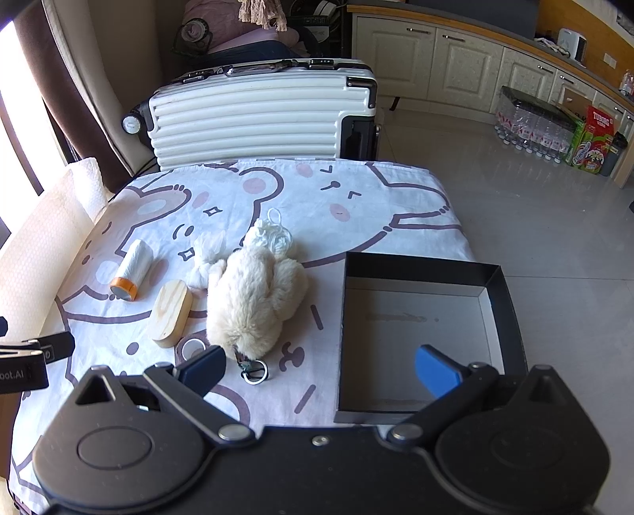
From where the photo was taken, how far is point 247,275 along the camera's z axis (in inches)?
12.14

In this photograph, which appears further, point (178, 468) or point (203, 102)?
point (203, 102)

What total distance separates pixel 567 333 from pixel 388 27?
50.82 inches

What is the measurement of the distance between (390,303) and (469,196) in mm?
636

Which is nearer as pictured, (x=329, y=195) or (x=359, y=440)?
(x=359, y=440)

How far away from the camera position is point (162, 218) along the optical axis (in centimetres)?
48.5

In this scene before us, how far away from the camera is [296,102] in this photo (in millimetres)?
481

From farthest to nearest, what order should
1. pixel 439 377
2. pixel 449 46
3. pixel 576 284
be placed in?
pixel 449 46 → pixel 576 284 → pixel 439 377

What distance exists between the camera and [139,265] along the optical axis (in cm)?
38.0

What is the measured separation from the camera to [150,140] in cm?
54.6

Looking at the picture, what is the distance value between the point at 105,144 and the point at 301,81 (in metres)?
0.452

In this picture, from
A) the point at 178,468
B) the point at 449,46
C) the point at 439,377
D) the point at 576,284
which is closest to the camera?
the point at 178,468

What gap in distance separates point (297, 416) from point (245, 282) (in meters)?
0.152

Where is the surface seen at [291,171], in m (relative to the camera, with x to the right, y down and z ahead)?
(-0.060, -0.201, 0.547)

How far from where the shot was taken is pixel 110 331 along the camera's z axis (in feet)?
1.121

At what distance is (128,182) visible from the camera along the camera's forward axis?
58.1cm

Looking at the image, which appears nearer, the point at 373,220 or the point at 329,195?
the point at 373,220

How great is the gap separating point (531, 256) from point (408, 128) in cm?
74.7

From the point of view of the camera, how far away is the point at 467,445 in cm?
4.7

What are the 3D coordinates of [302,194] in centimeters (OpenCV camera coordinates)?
(-3.5, -14.2, 50.9)

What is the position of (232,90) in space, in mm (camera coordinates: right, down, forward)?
(-170, -345, 457)

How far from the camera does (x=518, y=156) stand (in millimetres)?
1024

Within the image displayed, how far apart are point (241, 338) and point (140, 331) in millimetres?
178
